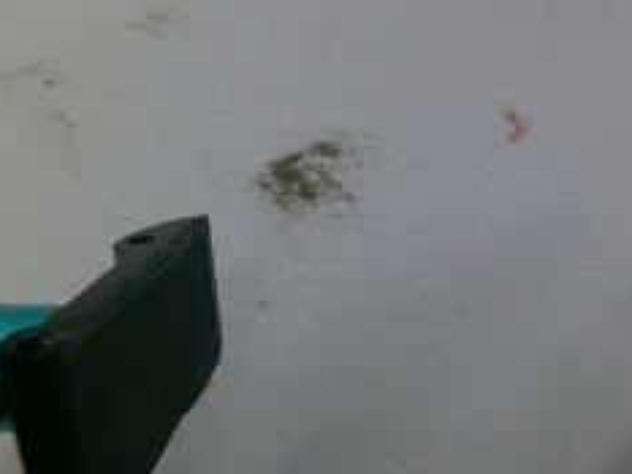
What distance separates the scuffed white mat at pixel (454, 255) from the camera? Maybe 13.0 centimetres.
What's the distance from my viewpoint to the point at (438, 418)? The point at (438, 418) sits about 11.3 centimetres away.
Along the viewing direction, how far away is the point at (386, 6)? The camera is 17.6 centimetres from the point at (386, 6).
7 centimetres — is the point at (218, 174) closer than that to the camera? No.
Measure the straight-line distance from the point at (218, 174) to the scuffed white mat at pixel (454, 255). roughly 6.0 centimetres
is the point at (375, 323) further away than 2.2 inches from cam Yes.
